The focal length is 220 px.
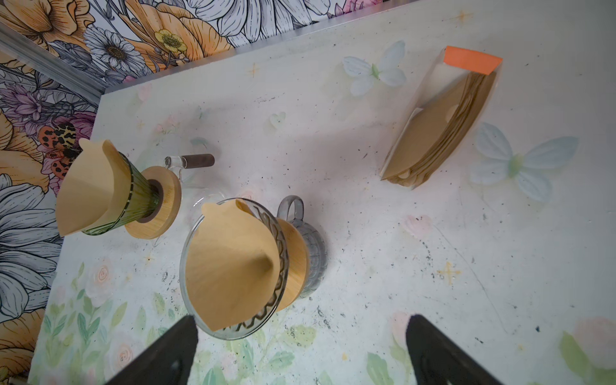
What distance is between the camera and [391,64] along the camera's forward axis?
36.4cm

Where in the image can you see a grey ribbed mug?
(314, 260)

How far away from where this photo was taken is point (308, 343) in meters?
0.316

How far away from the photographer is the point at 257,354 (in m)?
0.336

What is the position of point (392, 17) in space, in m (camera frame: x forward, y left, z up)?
(0.383, -0.160, 0.309)

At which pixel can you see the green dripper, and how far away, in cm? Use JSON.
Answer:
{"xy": [133, 203], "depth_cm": 24.9}

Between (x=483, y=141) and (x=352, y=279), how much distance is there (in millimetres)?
256

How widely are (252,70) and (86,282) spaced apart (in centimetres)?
58.6

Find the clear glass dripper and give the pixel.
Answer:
(281, 253)

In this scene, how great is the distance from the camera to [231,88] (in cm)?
47.3

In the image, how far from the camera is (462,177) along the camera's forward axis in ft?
0.972

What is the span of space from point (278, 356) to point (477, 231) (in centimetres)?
32.2

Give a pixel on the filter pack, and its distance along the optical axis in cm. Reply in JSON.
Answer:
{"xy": [436, 133], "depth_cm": 24.8}

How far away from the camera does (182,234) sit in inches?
17.01

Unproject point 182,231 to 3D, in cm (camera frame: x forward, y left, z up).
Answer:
(43.4, 24.0, -5.3)

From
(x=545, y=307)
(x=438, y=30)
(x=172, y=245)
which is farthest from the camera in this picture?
(x=172, y=245)

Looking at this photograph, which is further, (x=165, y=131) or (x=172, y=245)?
(x=165, y=131)

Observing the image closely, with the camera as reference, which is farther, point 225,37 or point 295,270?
point 225,37

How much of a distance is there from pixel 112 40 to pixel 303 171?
57.6 cm

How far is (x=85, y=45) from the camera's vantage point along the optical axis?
537 millimetres

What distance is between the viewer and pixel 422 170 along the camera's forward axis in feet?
0.898
